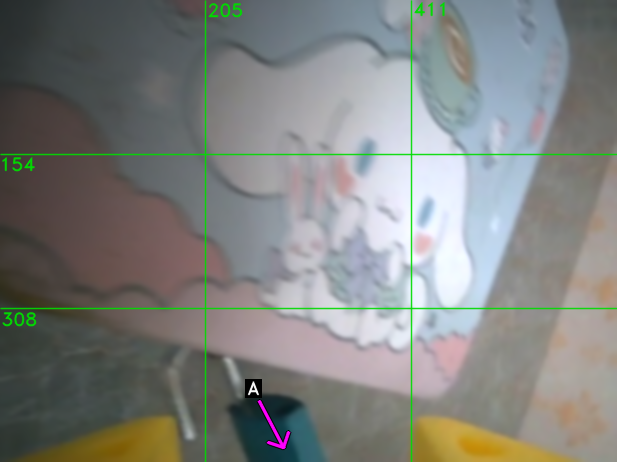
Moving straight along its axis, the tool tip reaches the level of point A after 0.036 m.
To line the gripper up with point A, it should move 0.002 m to the left and 0.038 m down.
